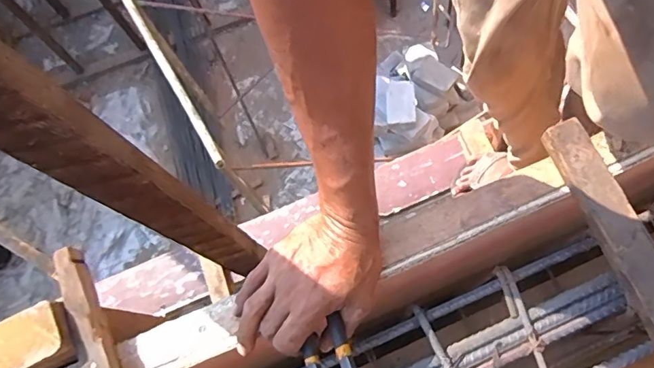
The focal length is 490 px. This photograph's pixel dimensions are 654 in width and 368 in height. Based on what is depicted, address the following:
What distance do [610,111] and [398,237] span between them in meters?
0.224

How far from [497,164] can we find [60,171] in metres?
0.791

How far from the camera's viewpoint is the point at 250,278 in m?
0.457

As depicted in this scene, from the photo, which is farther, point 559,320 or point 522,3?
point 522,3

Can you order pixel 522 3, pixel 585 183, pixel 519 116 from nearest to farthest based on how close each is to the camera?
pixel 585 183 → pixel 522 3 → pixel 519 116

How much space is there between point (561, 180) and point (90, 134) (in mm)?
513

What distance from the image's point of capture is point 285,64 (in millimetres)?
361

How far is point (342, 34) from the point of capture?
0.354 meters

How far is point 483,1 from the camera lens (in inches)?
22.51

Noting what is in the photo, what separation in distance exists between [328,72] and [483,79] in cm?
36.6

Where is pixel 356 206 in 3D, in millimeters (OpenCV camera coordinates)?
(27, 20, 420)

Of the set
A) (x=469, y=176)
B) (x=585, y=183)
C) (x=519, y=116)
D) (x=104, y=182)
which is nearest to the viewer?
(x=585, y=183)

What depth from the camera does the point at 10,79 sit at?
19.33 inches

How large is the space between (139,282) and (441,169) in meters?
1.234

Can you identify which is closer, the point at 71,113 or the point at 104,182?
the point at 71,113

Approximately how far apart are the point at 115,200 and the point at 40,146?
143 millimetres

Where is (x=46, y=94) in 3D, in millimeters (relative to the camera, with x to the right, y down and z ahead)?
(-277, -88, 540)

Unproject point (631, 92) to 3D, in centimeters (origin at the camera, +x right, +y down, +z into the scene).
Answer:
(24.8, -7.5, 37.5)

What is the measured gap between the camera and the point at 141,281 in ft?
6.235

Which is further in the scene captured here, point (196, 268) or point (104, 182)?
point (196, 268)

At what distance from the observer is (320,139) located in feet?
1.297

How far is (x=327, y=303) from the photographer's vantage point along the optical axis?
0.416 meters

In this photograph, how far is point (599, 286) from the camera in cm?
46.5
